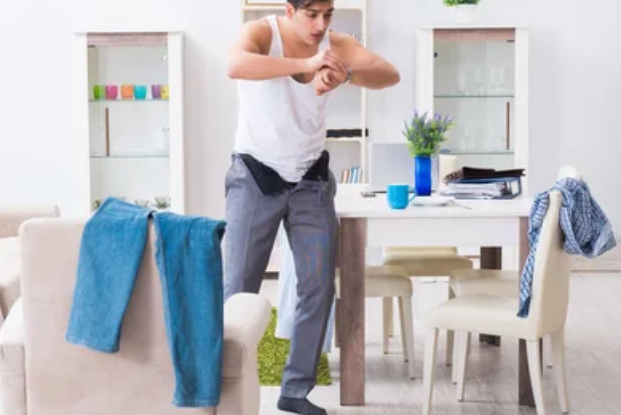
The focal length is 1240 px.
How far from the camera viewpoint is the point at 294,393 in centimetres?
420

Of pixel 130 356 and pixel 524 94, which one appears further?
pixel 524 94

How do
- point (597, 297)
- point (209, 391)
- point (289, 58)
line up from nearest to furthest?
point (209, 391)
point (289, 58)
point (597, 297)

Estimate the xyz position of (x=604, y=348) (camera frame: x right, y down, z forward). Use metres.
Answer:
(1.24, 0.60, 5.32)

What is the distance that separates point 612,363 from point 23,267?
2.82 m

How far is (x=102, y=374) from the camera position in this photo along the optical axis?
3.11m

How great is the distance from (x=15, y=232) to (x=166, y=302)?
2.97m

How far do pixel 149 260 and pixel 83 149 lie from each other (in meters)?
3.93

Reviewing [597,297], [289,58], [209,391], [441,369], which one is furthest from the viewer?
[597,297]

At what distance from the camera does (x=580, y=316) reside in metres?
6.01

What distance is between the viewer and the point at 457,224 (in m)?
4.30

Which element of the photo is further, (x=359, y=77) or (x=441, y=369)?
(x=441, y=369)

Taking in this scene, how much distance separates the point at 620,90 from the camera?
23.9 ft

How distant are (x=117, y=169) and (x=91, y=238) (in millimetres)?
3972

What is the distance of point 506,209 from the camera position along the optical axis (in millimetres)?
4335

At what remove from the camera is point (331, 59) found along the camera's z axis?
3782mm

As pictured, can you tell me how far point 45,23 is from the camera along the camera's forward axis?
712cm

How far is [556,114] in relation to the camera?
7273 millimetres

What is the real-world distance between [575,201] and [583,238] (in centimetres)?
12

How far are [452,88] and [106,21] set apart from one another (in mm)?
2025

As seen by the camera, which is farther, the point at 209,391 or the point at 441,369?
the point at 441,369

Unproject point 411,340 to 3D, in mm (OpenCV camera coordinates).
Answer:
(393, 522, 4886)

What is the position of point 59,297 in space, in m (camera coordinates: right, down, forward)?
(-0.63, 0.23, 3.07)
